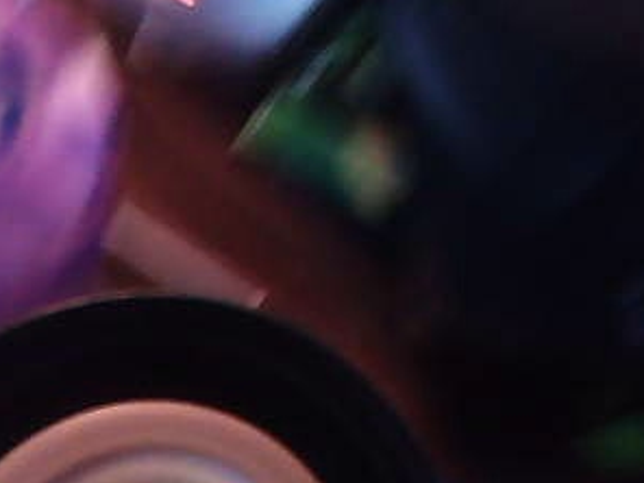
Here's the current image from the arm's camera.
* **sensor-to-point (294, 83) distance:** 34.1 centimetres.
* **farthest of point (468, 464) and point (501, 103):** Point (501, 103).
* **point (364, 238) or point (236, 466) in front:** Point (236, 466).
